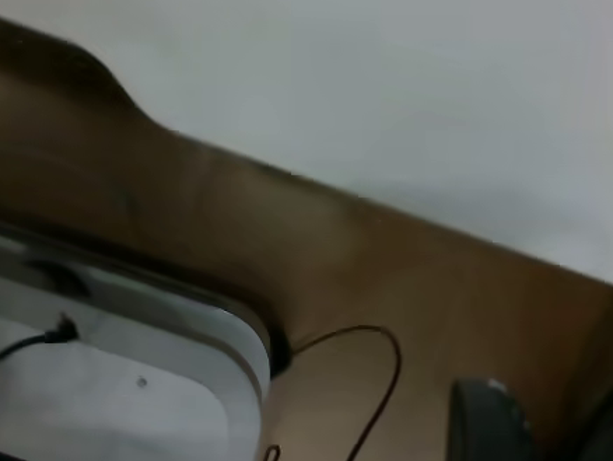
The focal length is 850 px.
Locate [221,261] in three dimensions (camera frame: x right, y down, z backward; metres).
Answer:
(-0.101, 0.037, -1.011)

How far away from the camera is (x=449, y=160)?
0.433m

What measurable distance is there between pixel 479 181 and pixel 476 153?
0.047 feet

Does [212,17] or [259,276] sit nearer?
[212,17]

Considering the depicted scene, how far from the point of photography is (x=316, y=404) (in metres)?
1.087

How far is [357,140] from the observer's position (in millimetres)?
432

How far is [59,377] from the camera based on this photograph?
77.6 centimetres

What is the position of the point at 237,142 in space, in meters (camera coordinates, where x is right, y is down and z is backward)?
(-0.035, -0.045, -0.432)

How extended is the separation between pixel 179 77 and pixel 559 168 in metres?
0.197

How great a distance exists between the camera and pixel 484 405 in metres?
0.114

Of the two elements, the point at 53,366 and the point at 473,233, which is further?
the point at 53,366

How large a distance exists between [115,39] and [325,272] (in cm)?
63.5

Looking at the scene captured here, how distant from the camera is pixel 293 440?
109.2 cm

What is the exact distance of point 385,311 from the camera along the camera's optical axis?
3.451 ft

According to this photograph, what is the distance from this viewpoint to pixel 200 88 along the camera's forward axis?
42.9cm

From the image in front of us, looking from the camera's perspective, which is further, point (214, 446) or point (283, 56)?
point (214, 446)

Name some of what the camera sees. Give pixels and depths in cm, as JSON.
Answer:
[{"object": "white-grey box", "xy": [55, 351], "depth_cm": 77.6}]

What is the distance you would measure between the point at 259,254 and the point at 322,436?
25.7 centimetres
